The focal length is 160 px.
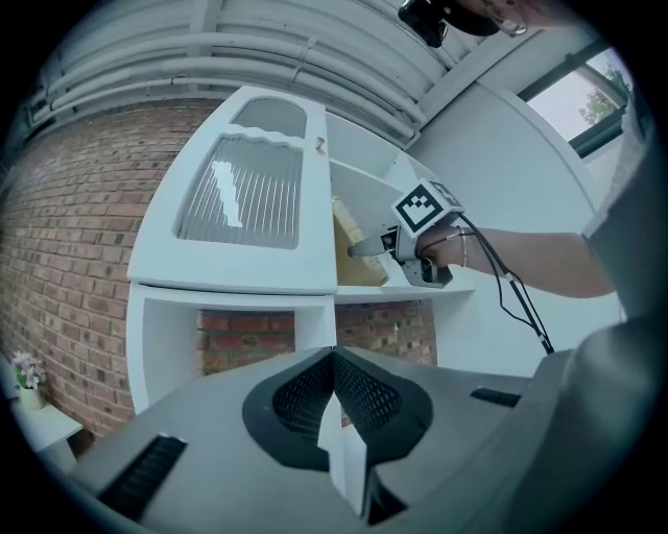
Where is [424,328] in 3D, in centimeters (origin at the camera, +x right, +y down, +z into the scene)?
(51.7, 34.9, 80.2)

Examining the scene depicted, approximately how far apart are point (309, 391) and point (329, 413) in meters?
0.18

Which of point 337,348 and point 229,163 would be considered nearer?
point 337,348

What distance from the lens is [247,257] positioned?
7.71 inches

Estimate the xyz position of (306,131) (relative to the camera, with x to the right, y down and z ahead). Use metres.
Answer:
(-0.071, -0.345, 0.324)

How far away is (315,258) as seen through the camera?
0.782 feet

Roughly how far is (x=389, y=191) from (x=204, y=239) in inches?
19.43

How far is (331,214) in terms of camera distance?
0.27m

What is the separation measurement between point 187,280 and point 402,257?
303 millimetres

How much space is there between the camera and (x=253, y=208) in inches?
8.80

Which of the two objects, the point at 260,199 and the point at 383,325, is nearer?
the point at 260,199

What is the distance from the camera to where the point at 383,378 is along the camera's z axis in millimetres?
65

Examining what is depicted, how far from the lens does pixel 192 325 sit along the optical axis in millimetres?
289

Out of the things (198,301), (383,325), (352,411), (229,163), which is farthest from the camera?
(383,325)

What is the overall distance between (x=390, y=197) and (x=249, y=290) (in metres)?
0.49

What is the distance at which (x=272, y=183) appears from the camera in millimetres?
251

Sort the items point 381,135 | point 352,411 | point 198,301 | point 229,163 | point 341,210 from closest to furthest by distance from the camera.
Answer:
point 352,411
point 198,301
point 229,163
point 341,210
point 381,135

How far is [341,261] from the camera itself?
365mm

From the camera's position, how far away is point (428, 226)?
7.61 inches

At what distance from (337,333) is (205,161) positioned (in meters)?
0.62

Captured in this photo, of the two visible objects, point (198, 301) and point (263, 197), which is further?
point (263, 197)

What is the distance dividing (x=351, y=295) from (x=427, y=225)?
168 mm

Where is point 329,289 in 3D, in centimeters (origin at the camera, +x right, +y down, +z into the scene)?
(-0.8, 3.3, 23.5)
